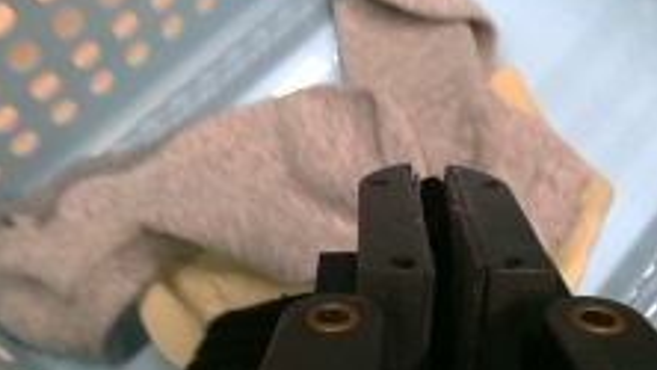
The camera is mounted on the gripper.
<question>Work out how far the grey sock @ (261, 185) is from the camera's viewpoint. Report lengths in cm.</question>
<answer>Roughly 21.3cm from the viewpoint.</answer>
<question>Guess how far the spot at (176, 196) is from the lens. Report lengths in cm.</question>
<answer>Around 19.9cm.</answer>
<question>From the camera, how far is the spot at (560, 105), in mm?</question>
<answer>The depth is 247mm.</answer>
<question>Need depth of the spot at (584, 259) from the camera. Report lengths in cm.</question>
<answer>Close to 21.8cm.</answer>
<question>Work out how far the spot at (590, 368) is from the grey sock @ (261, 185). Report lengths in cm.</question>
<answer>Estimated: 15.8cm.</answer>
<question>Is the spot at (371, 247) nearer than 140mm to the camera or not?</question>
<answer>yep</answer>
